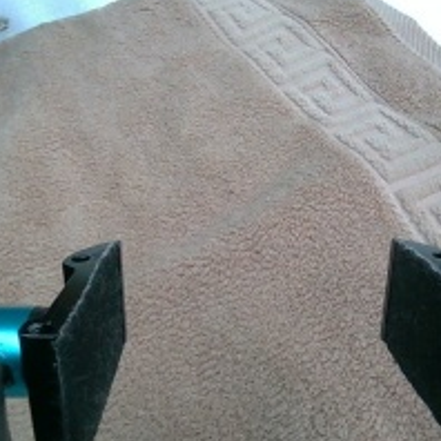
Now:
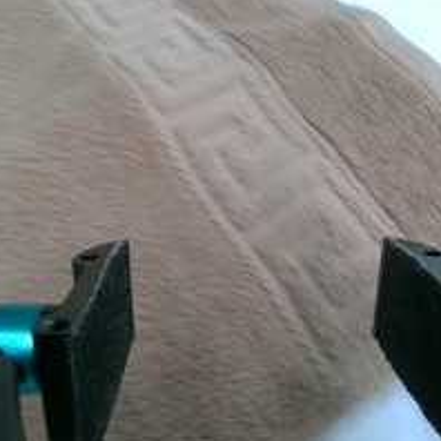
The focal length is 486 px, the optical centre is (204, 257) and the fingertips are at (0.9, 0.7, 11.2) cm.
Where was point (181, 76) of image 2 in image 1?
[395, 154]
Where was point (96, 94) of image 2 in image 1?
[334, 164]
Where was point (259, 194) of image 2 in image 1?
out of view
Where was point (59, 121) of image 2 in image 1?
[310, 182]
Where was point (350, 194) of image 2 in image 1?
out of view
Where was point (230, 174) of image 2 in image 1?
out of view
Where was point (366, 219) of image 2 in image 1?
out of view
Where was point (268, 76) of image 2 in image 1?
out of view
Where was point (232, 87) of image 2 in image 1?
[437, 164]
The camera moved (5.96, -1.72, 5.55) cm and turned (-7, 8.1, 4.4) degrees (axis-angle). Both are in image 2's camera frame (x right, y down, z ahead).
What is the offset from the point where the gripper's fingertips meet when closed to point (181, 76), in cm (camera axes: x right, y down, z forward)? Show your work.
Match in image 1: (395, 154)
Lens distortion: small
With the camera's turn undone = (395, 154) rotated by (7, -8.1, -4.4) degrees = (314, 84)
Shift in x = 314 - 181 = 133 px
Pixels from centre = 314 - 204 = 110 px
Depth = (focal length * move right - pixels from centre * move ahead) / shift = (486 * 5.96 - 110 * 5.55) / 133 = (2896.56 - 610.5) / 133 = 2286.06 / 133 = 17.2 cm
Right of the camera = (x - centre x) * depth / focal length = (181 - 204) * 17.2 / 486 = -0.8 cm
Down from the camera = (y - centre y) * depth / focal length = (76 - 257) * 17.2 / 486 = -6.4 cm
Offset = (right, down, depth) - fingertips = (-0.8, -6.4, 17.2) - (0.9, 0.7, 11.2) = (-1.7, -7.1, 6.0) cm
Between the fingers? no
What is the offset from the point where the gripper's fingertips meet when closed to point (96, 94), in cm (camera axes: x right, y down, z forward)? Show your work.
Match in image 1: (334, 164)
Lens distortion: small
With the camera's turn undone = (334, 164) rotated by (7, -8.1, -4.4) degrees = (256, 97)
Shift in x = 256 - 96 = 160 px
Pixels from centre = 256 - 204 = 52 px
Depth = (focal length * move right - pixels from centre * move ahead) / shift = (486 * 5.96 - 52 * 5.55) / 160 = (2896.56 - 288.6) / 160 = 2607.96 / 160 = 16.3 cm
Right of the camera = (x - centre x) * depth / focal length = (96 - 204) * 16.3 / 486 = -3.6 cm
Down from the camera = (y - centre y) * depth / focal length = (94 - 257) * 16.3 / 486 = -5.5 cm
Offset = (right, down, depth) - fingertips = (-3.6, -5.5, 16.3) - (0.9, 0.7, 11.2) = (-4.5, -6.2, 5.1) cm
Between the fingers? no
